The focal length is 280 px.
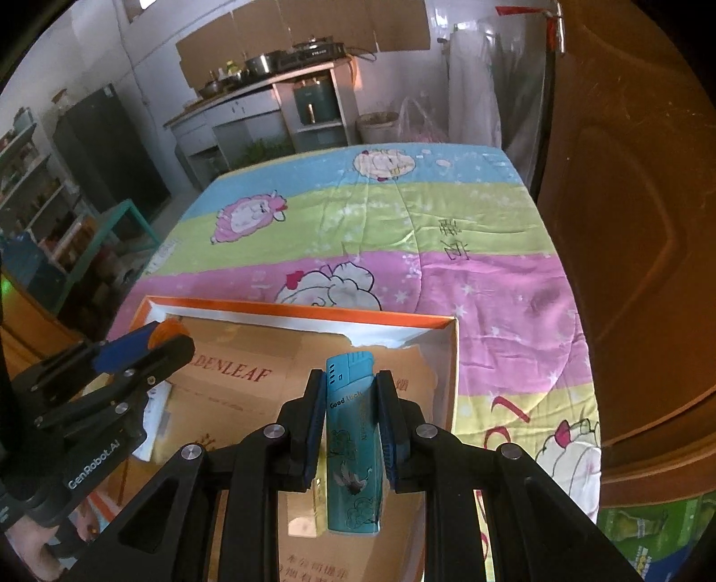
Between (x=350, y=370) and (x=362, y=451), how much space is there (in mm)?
35

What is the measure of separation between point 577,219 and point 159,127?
9.577ft

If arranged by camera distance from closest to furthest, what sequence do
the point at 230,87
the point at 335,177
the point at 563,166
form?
the point at 335,177, the point at 563,166, the point at 230,87

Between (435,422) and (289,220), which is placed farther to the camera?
(289,220)

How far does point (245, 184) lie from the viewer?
1.342 ft

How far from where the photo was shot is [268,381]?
0.624ft

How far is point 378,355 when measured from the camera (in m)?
0.187

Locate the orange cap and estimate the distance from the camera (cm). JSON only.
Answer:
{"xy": [168, 329], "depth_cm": 15.0}

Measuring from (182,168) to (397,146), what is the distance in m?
2.281

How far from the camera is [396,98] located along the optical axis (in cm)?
140.3

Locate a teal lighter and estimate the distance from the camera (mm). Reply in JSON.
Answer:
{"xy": [351, 448], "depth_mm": 100}

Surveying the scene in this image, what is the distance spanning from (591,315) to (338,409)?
2.154 feet

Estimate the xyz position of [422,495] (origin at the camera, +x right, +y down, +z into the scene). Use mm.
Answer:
(40, 108, 128)

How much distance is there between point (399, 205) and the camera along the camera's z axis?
0.940ft

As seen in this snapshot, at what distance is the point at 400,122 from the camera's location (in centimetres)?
92.6

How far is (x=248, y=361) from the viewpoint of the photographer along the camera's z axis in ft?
0.669

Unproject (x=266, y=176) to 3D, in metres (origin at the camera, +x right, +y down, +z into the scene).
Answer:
(-0.144, -0.215, 0.405)

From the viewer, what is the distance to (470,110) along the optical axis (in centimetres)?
86.5

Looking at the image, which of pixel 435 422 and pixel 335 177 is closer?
pixel 435 422
